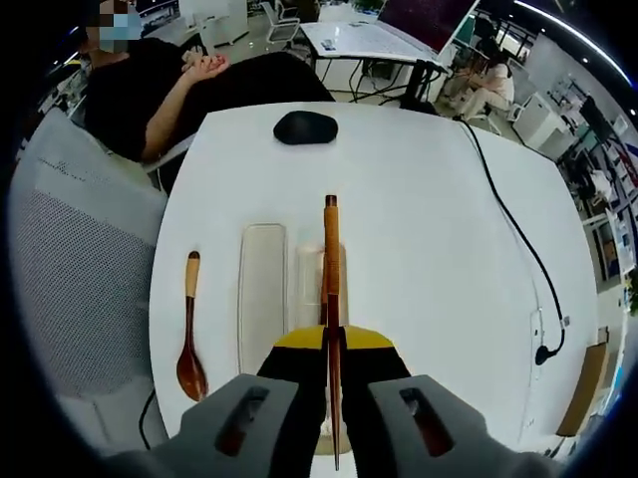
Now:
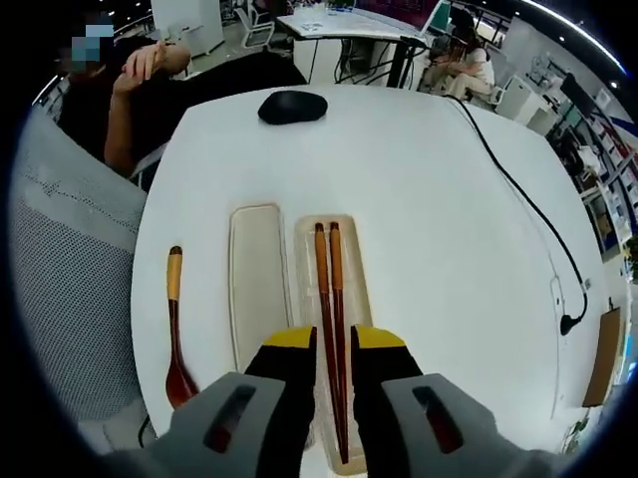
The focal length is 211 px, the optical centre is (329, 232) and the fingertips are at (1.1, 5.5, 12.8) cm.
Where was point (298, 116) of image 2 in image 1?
[310, 138]
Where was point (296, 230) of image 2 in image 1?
[297, 252]
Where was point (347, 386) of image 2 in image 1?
[338, 388]
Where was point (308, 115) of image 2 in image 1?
[319, 137]
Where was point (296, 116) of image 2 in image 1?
[308, 138]
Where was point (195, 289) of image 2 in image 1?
[210, 290]
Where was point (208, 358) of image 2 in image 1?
[216, 348]
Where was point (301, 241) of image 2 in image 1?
[301, 261]
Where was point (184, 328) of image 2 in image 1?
[197, 321]
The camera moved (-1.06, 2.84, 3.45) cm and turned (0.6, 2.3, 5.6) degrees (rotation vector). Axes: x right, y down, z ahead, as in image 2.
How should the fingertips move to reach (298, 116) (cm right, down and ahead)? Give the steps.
In image 1: (310, 138)
Lens distortion: too large to triangulate
Depth ≈ 26.1 cm
Right of the camera ≈ -4.4 cm
Down from the camera ≈ -16.4 cm
Offset = (right, down, depth) - fingertips = (-4.4, -16.4, 26.1) - (1.1, 5.5, 12.8) = (-5.5, -21.9, 13.3) cm
Would the fingertips close on that exact spot? no
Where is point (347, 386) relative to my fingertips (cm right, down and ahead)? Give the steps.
In image 1: (338, 388)
Lens distortion: too large to triangulate
Depth ≈ 13.4 cm
Right of the camera ≈ 1.4 cm
Down from the camera ≈ 12.2 cm
Offset = (right, down, depth) - fingertips = (1.4, 12.2, 13.4) - (1.1, 5.5, 12.8) = (0.3, 6.7, 0.6) cm
Would the fingertips close on that exact spot? no
